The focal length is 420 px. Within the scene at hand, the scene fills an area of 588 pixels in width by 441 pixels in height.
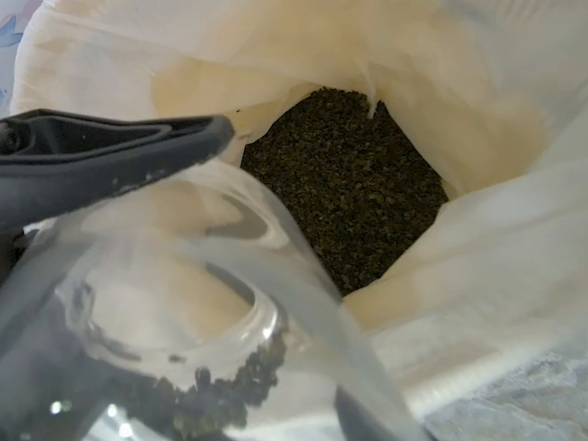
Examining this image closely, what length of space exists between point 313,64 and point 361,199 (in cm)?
12.8

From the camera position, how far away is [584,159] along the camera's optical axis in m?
0.18

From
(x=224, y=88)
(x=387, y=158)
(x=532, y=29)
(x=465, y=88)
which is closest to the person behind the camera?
(x=532, y=29)

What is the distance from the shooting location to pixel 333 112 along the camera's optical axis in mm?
456

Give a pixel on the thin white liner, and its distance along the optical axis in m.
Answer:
(570, 114), 0.201 m

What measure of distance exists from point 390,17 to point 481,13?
0.287 feet

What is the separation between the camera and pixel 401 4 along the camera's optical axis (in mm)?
291

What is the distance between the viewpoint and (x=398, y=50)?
34.1cm

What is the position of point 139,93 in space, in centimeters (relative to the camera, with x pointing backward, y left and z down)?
(-28.1, 11.1, -8.6)

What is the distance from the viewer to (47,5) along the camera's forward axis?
0.20 metres

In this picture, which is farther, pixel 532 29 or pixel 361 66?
pixel 361 66

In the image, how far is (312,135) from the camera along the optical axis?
17.79 inches

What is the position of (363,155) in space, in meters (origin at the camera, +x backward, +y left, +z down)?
(-0.440, -0.062, -0.062)

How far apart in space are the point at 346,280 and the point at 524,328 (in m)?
0.27

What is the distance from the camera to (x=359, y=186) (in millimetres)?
433

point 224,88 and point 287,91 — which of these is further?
point 287,91

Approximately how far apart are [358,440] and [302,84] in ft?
1.30

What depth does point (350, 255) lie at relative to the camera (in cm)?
42.4
